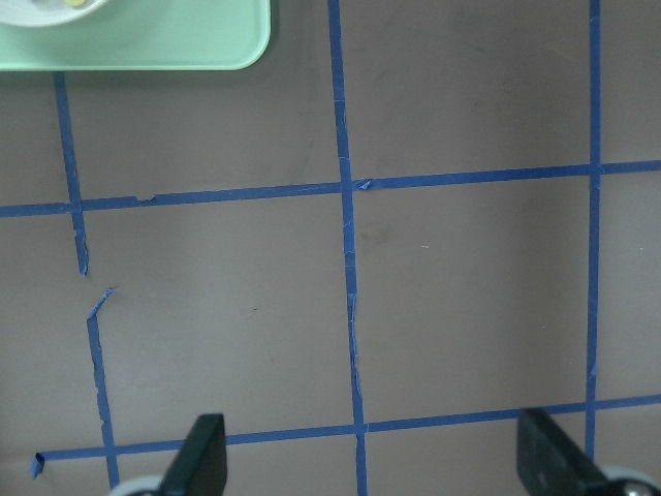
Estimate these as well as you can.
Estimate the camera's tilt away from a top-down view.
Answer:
8°.
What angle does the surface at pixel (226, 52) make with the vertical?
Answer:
89°.
